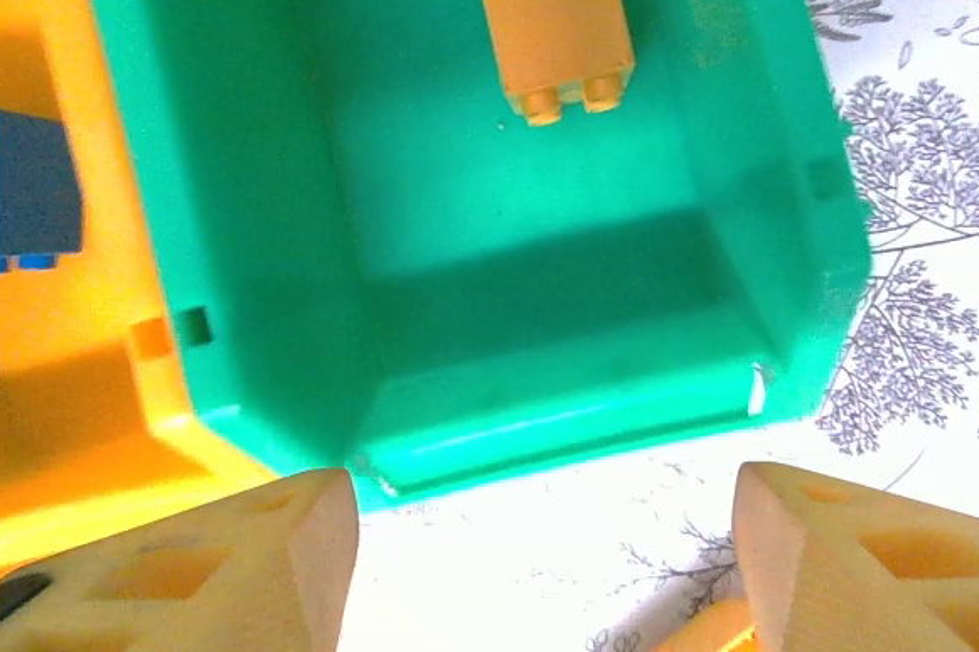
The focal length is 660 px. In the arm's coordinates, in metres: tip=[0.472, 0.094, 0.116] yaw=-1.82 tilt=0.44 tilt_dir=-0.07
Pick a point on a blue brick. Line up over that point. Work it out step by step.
Blue brick: pixel (31, 189)
Spot straight below the gripper: (562, 405)
Offset right in the image ≈ -0.146 m
Offset up in the image ≈ 0.054 m
Image right, in the arm's axes = (cos(yaw), sin(yaw)) = (cos(-1.82), sin(-1.82)) = (-0.247, -0.969)
Image up, in the arm's axes = (-sin(yaw), cos(yaw)) = (0.969, -0.247)
Move = offset right · image right + offset up · image up = -0.146 · (-0.247, -0.969) + 0.054 · (0.969, -0.247) = (0.088, 0.128) m
Target = tip + move = (0.472, 0.094) + (0.088, 0.128) = (0.560, 0.222) m
Distance to move = √(0.088² + 0.128²) = 0.155 m
Already lined up (within 0.02 m)? 0.155 ≥ 0.02, so no
